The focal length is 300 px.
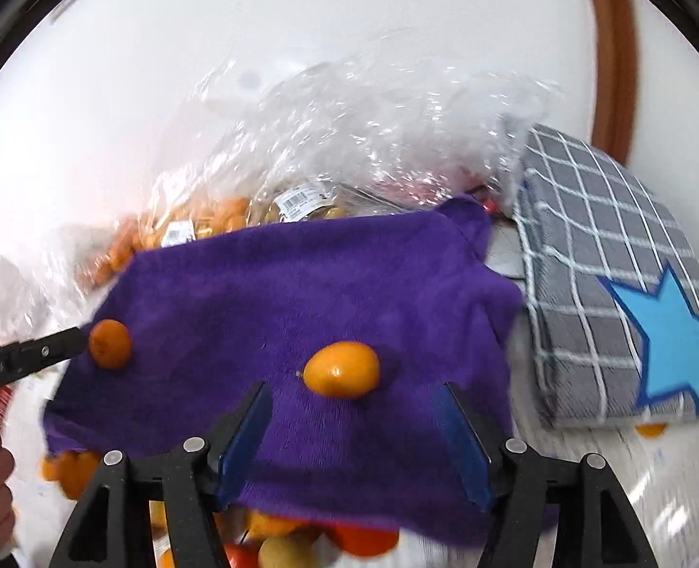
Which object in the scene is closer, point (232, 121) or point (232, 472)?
point (232, 472)

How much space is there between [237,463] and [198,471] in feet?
0.043

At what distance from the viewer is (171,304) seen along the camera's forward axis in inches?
9.81

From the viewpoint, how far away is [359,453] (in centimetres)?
13.5

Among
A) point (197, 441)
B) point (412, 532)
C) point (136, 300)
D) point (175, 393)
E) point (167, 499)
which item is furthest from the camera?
point (136, 300)

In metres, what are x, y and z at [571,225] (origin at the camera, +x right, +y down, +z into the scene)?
(0.184, -0.054, 0.194)

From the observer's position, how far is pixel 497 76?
0.198 metres

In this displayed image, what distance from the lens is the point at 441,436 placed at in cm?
13.4

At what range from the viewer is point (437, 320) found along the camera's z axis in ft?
0.601

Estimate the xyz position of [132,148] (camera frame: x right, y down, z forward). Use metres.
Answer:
(-0.325, -0.214, 0.323)

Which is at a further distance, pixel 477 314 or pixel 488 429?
pixel 477 314

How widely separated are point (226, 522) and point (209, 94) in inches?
17.19

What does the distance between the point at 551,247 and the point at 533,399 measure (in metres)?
0.109

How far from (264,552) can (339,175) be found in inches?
11.71

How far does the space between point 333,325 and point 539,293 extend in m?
0.147

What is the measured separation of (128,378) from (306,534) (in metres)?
0.190

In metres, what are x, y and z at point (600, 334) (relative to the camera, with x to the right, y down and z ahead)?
(0.164, 0.028, 0.140)

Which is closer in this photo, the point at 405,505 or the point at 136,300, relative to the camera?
the point at 405,505

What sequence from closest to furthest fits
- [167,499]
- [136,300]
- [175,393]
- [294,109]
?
1. [167,499]
2. [175,393]
3. [136,300]
4. [294,109]

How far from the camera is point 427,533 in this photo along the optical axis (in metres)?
0.095

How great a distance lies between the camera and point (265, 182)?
311 mm

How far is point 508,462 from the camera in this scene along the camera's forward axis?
0.060 metres

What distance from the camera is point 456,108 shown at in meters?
0.205
